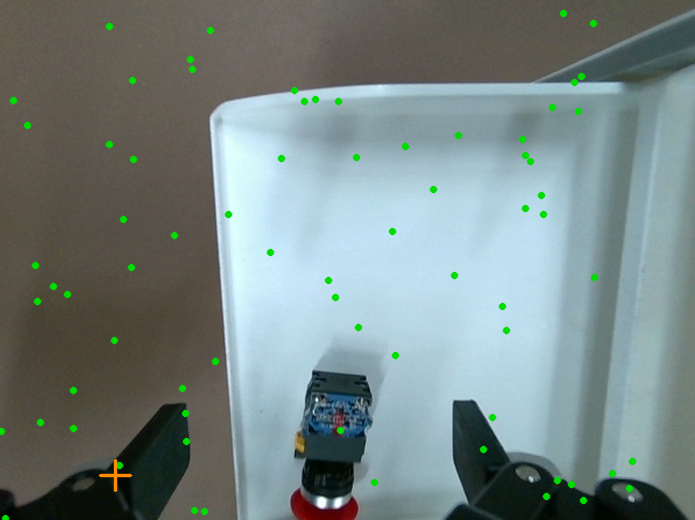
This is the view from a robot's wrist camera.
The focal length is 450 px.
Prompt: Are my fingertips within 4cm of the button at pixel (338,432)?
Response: no

